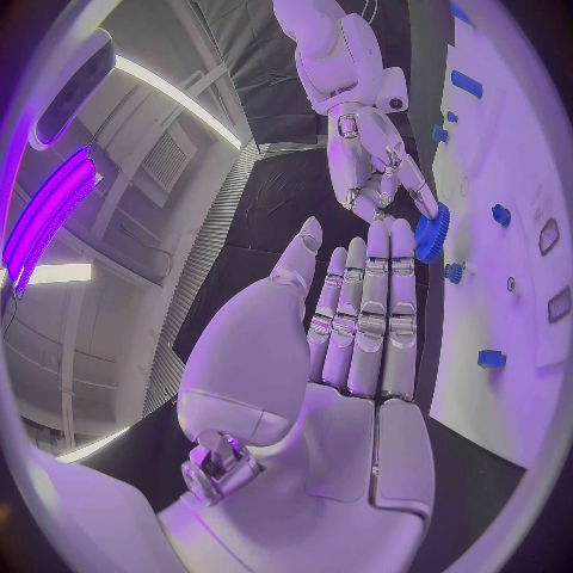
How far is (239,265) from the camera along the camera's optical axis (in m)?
1.04

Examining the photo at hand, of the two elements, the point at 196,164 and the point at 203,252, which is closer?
the point at 203,252

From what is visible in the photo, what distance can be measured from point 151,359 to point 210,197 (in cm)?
161.3

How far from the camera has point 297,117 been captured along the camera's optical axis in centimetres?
93.3

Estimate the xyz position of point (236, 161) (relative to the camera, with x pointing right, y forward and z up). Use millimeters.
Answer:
(-615, 1617, 1194)

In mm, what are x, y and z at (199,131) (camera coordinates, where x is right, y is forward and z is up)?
(-1247, 1642, 1751)

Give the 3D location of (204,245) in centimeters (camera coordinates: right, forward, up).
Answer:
(-79.7, 137.6, 32.6)

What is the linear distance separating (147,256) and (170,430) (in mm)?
1621

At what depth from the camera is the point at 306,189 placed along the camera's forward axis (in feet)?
3.16

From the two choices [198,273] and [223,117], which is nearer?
[198,273]

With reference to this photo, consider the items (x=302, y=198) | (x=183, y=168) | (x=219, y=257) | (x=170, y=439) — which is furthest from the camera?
(x=183, y=168)

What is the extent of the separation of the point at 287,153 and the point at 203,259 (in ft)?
3.39

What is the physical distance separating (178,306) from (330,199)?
1465 mm

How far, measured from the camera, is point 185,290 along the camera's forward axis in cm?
132.3

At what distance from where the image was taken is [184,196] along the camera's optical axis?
1631mm

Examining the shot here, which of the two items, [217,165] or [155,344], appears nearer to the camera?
[155,344]

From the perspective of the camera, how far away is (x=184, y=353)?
0.98 metres

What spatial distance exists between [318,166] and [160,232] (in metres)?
1.81

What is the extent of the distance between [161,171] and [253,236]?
62.44 inches

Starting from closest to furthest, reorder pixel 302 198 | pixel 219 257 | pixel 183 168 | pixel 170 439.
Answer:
1. pixel 170 439
2. pixel 302 198
3. pixel 219 257
4. pixel 183 168

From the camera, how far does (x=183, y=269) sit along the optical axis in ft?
4.75

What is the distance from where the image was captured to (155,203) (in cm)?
145.4

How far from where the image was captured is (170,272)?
4.941 ft
